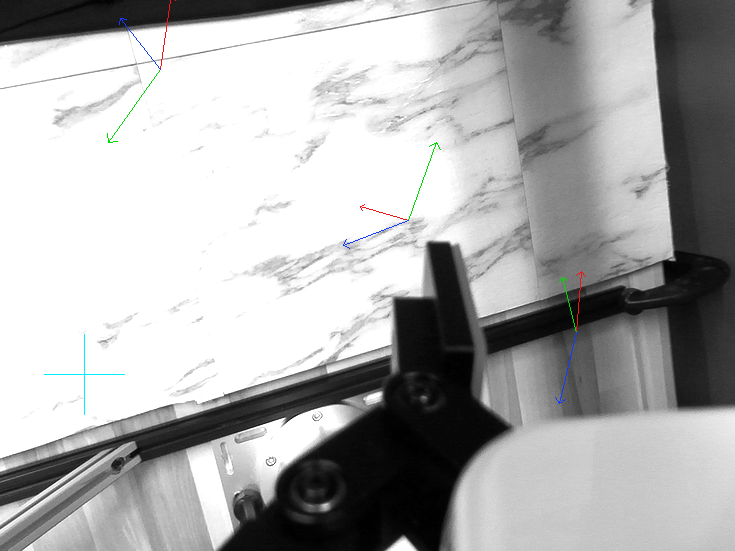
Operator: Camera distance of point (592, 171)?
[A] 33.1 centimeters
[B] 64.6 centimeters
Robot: [B] 64.6 centimeters
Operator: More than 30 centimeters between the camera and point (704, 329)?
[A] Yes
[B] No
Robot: [A] Yes
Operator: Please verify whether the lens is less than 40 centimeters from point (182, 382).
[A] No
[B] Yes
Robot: [A] No
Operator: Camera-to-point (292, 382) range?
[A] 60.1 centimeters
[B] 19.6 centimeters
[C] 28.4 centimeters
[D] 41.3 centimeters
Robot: [A] 60.1 centimeters
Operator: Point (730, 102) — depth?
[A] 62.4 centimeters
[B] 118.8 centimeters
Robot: [A] 62.4 centimeters
